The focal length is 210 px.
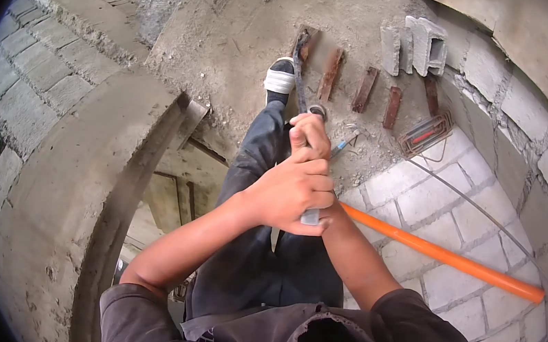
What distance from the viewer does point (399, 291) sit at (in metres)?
0.267

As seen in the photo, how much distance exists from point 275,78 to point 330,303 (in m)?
0.768

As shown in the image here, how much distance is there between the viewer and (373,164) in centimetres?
114.3

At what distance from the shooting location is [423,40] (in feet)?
1.566

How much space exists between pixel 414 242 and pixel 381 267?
27.14 inches

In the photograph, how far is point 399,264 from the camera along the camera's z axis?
2.705 ft

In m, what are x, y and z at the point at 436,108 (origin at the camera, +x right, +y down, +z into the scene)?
(0.804, -0.310, 0.790)

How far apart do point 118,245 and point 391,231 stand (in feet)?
3.727

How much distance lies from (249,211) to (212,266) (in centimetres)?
21.5

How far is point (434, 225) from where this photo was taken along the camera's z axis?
29.93 inches

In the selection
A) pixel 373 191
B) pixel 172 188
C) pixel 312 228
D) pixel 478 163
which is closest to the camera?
pixel 312 228

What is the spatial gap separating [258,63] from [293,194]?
2.294ft

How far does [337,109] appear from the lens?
907 millimetres

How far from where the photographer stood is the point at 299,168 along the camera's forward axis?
0.887ft

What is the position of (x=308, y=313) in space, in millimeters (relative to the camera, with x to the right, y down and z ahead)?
(31, 143, 174)

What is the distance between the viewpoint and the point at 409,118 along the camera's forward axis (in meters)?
0.905

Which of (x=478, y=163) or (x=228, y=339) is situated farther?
(x=478, y=163)

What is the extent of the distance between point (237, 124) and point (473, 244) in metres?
1.239

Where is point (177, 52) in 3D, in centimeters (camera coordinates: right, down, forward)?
(-41.7, -49.4, 72.4)

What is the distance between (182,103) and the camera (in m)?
0.877

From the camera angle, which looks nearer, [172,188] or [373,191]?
[373,191]

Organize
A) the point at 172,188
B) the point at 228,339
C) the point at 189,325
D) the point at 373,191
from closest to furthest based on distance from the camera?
the point at 228,339 < the point at 189,325 < the point at 373,191 < the point at 172,188

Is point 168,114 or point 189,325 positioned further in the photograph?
point 168,114
